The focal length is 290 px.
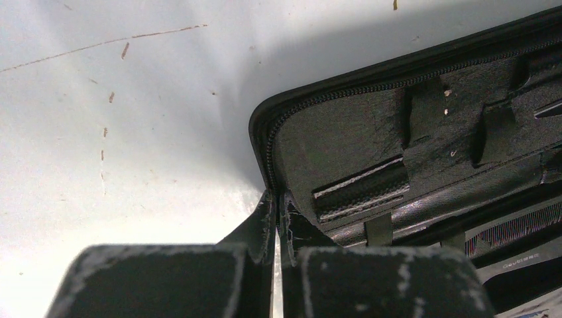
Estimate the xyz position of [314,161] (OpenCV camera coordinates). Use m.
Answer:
(0.016, 0.001, 0.143)

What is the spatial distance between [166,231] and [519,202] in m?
0.22

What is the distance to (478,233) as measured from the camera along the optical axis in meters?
0.18

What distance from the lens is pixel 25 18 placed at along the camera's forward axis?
0.303 feet

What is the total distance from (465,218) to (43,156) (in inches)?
8.93

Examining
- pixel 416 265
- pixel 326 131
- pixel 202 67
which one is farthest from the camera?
pixel 326 131

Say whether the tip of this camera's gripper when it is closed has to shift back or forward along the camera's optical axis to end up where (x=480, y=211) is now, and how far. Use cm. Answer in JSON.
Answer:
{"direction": "forward", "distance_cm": 3.1}

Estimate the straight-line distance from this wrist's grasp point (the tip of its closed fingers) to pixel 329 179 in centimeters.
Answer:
2.7

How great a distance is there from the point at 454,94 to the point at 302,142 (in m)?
0.08

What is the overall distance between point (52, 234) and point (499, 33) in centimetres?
23.4

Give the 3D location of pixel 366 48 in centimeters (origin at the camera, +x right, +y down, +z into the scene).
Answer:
(3.7, -5.0, 12.8)

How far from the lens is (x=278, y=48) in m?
0.12

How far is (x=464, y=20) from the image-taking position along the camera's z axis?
0.440ft

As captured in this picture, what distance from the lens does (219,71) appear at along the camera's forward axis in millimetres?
116

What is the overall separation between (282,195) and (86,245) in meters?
0.10

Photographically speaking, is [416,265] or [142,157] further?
[142,157]

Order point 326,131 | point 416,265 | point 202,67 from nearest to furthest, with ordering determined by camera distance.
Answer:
point 416,265 < point 202,67 < point 326,131

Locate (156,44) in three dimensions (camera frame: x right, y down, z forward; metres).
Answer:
(-0.047, -0.043, 0.105)

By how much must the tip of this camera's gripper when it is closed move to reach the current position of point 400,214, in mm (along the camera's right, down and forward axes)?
(70, 14, 17)

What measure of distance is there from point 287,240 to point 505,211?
0.17m

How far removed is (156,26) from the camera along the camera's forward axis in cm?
10.3

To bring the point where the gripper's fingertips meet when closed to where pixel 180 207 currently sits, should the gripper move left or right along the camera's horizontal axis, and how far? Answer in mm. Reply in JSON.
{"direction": "left", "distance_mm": 50}

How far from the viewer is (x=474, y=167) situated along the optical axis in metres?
0.16

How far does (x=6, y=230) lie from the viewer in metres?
0.13

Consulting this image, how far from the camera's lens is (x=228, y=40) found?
0.11 metres

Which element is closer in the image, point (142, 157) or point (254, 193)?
point (142, 157)

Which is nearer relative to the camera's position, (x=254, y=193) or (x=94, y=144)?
(x=94, y=144)
